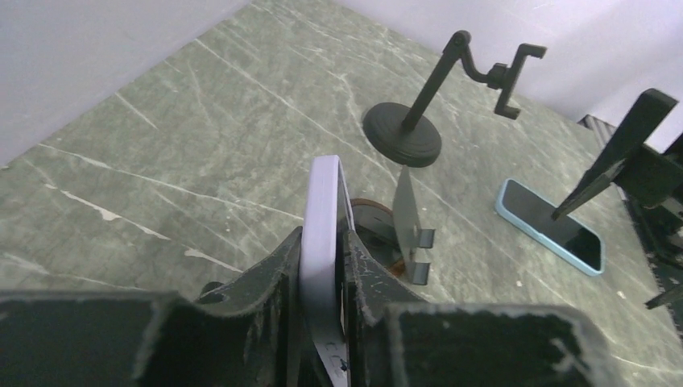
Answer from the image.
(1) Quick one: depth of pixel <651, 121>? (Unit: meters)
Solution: I'd say 0.267 meters.
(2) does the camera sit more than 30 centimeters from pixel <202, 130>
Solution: Yes
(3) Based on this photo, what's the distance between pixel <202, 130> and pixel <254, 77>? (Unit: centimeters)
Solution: They're about 12.4 centimeters apart.
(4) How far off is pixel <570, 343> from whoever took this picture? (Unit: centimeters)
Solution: Around 3.2 centimeters.
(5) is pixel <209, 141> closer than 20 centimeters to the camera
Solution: No
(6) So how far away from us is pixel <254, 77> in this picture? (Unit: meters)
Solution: About 0.452 meters.
